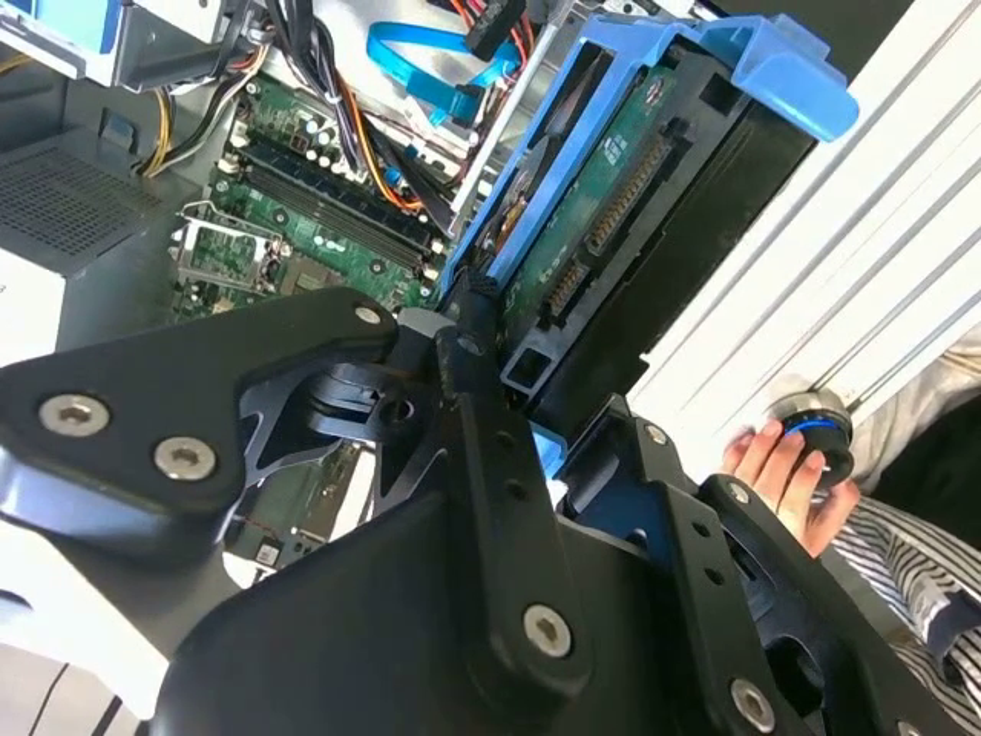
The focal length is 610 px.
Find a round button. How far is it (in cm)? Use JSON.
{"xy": [813, 434], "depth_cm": 47.1}
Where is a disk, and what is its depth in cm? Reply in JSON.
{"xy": [613, 201], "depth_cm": 11.8}
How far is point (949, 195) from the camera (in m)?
0.403
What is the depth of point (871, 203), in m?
0.409
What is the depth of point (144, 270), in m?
0.398
